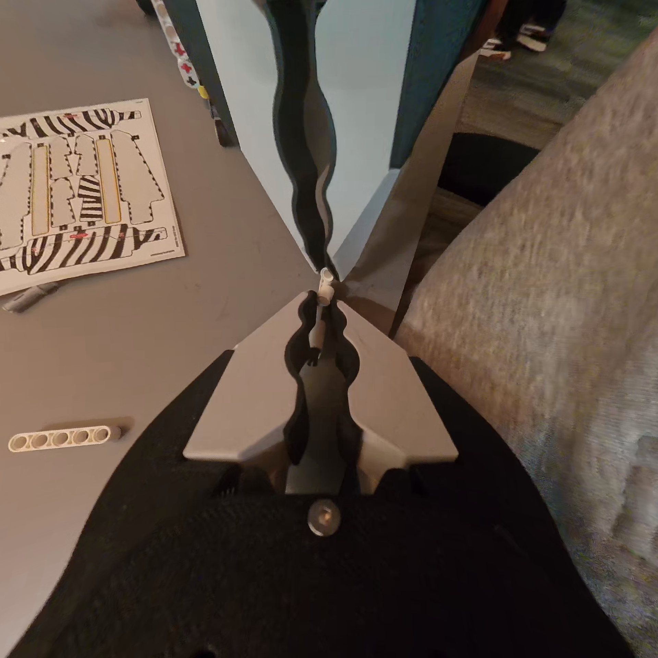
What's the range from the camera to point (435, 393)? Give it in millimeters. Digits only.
81
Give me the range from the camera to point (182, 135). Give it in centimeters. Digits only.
19.5
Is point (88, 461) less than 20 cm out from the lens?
Yes.
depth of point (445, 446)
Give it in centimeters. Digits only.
6.7
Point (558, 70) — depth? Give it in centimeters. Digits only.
158.8
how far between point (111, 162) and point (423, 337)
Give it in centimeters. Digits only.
22.3
